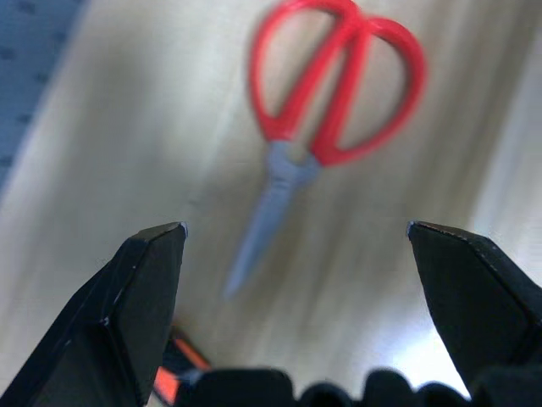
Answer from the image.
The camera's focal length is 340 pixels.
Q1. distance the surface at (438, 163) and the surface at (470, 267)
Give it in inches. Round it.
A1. 4

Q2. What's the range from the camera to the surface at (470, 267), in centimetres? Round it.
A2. 7

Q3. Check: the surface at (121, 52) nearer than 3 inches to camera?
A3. no

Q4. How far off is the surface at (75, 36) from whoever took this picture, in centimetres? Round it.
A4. 19

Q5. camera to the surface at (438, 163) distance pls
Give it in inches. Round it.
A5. 7

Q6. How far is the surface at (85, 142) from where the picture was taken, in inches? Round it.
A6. 7

